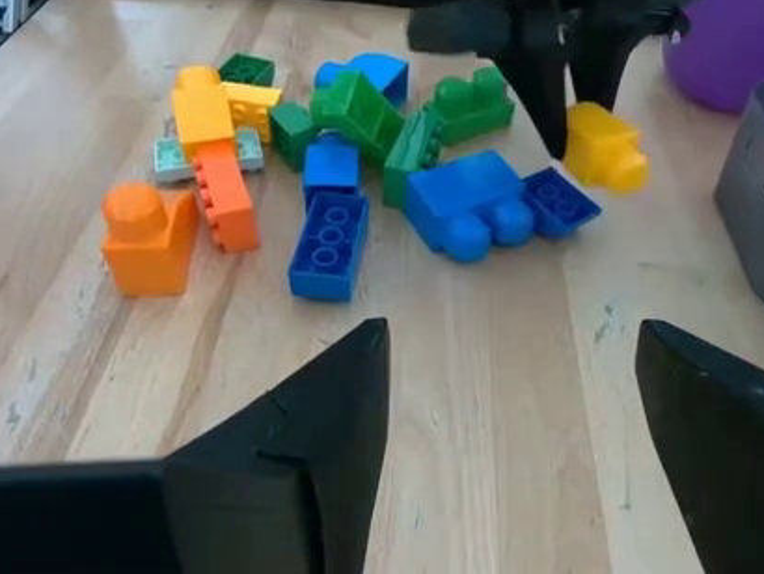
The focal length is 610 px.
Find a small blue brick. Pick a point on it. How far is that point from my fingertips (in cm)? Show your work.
Where the fingertips would meet: pixel (520, 346), depth: about 10.9 cm
Small blue brick: pixel (332, 155), depth: about 36.0 cm
Ahead = object depth - fingertip depth = 36.0 - 10.9 = 25.1 cm
Right of the fingertips: about -8.7 cm
Down from the fingertips: about -7.1 cm
Straight-line distance = sqrt(ahead^2 + right^2 + down^2) = sqrt(25.1^2 + (-8.7)^2 + (-7.1)^2) = 27.5 cm
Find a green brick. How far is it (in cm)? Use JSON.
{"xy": [418, 146], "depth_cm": 37.2}
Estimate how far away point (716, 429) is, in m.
0.079
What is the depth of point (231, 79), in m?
0.415
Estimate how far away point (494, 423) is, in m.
0.283
